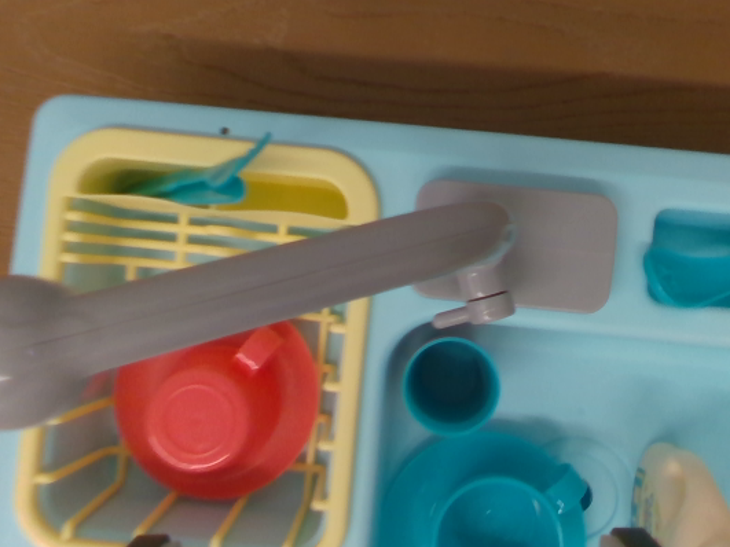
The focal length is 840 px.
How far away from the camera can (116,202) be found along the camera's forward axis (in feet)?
1.24

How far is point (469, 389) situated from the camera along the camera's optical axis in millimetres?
397

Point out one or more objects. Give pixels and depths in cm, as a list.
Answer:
- upturned red cup (219, 414): 37.0 cm
- yellow dish rack (61, 243): 36.7 cm
- teal utensil (211, 180): 34.1 cm
- detergent (693, 517): 33.5 cm
- light blue sink (719, 380): 41.3 cm
- teal mug (484, 517): 41.0 cm

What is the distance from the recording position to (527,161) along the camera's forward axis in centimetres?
35.3

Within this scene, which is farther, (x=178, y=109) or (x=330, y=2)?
(x=330, y=2)

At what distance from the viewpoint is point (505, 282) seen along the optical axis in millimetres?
313

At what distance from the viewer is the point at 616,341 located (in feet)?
1.36

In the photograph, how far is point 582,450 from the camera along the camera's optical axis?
41.8 centimetres

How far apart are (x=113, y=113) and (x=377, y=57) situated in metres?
0.15

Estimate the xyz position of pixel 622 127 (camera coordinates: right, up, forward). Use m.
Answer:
(0.139, 0.079, 0.449)

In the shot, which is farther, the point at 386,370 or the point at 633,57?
the point at 633,57

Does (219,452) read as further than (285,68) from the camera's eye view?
No

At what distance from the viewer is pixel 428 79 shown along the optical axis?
17.90 inches

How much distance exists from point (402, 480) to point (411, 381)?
0.07m

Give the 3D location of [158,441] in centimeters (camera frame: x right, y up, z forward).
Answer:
(-9.0, -7.3, 37.2)

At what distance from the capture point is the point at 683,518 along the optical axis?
339mm

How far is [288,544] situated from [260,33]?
0.27 metres

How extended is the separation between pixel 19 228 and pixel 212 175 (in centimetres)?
9.7
